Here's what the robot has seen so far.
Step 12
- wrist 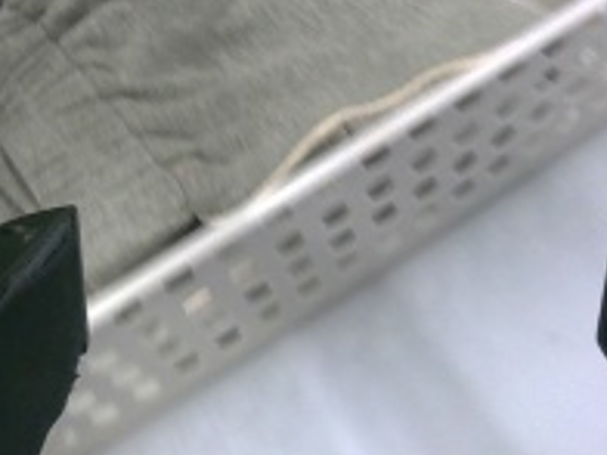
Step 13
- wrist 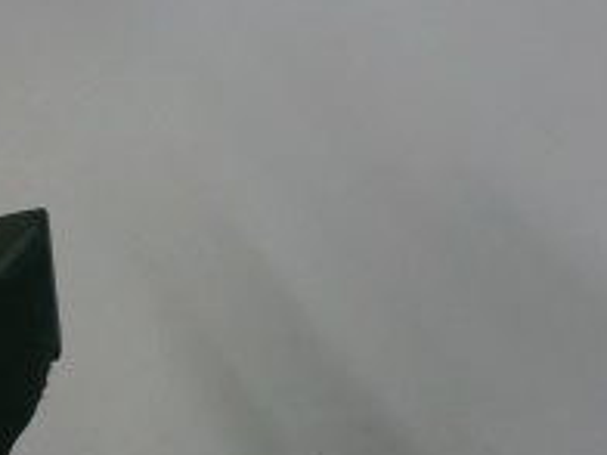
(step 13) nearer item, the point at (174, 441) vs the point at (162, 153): The point at (174, 441)
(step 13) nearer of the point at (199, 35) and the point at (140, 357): The point at (140, 357)
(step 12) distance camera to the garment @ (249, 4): 293 millimeters
